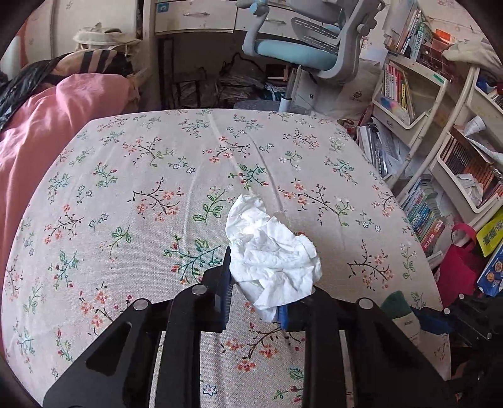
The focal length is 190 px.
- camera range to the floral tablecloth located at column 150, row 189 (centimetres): 17.3
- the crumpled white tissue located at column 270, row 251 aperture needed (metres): 0.037
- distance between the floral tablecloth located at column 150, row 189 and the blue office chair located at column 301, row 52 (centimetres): 60.2
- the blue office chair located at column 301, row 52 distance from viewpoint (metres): 0.458
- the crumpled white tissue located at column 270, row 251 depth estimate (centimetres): 9.1
